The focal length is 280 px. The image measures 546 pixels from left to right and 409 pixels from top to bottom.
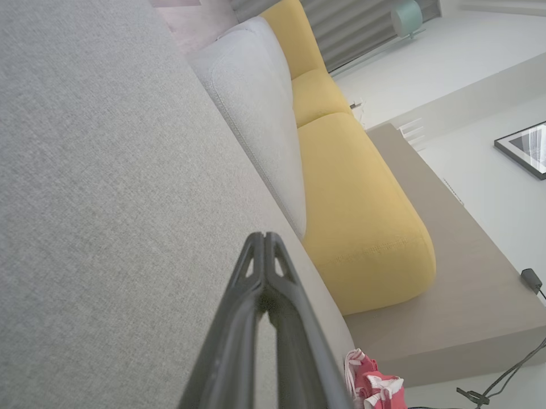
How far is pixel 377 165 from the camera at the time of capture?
3.665 feet

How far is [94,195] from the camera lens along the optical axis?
0.175 metres

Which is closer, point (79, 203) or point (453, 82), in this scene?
point (79, 203)

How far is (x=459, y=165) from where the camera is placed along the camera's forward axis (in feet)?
5.655

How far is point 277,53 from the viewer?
2.062 meters

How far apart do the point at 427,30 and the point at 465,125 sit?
173.2cm

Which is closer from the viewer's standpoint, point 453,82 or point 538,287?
point 538,287

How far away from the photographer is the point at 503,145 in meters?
1.640

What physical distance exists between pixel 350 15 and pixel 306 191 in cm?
302.1

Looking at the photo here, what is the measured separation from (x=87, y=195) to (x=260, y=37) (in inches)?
65.05

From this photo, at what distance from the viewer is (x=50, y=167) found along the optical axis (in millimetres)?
156

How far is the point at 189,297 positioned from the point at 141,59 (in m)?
0.244

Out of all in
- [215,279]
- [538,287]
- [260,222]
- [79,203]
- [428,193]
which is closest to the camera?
[79,203]

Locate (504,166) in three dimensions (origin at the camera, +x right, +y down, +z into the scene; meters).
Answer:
(1.273, -0.208, 1.551)

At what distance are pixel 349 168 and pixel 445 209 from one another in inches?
17.48

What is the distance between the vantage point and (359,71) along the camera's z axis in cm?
299.7

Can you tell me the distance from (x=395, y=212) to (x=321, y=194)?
29.4cm

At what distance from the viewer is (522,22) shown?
2.152 m

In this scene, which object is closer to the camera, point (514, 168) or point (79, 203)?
point (79, 203)

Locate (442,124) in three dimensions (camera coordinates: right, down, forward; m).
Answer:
(1.156, -0.548, 1.946)

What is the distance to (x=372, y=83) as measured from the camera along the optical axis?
2582 millimetres

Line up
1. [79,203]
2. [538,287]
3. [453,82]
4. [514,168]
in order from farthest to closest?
[453,82] → [514,168] → [538,287] → [79,203]

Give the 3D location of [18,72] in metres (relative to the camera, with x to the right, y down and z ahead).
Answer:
(-0.152, -0.080, 0.158)
